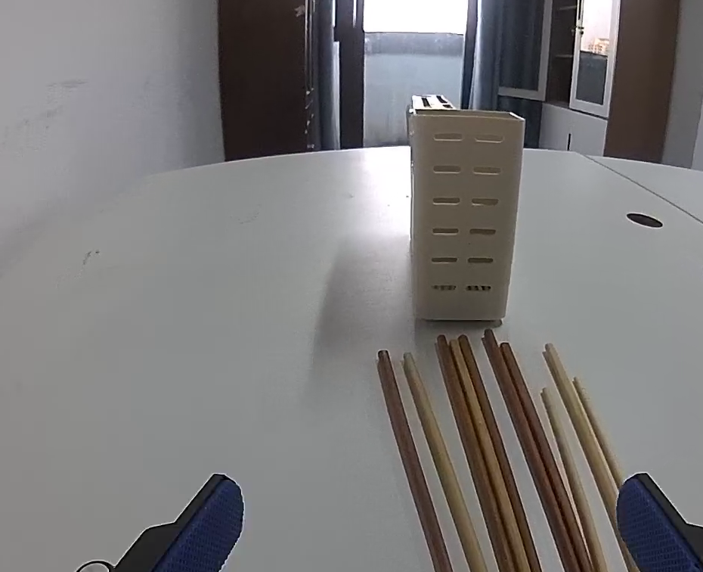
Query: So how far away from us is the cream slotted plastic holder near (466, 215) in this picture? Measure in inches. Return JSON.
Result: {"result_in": 12.4}
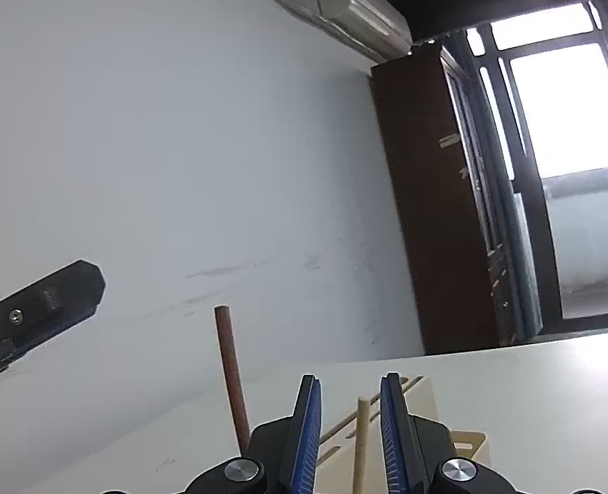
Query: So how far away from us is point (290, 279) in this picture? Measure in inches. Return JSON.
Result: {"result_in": 53.2}
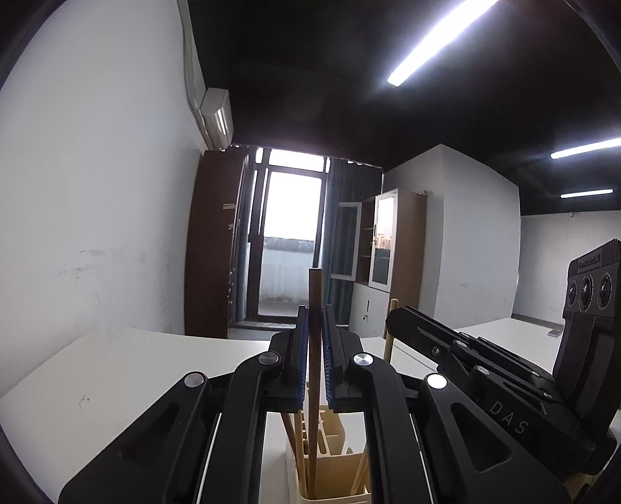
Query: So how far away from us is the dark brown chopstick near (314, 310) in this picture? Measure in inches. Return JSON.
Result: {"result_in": 4.2}
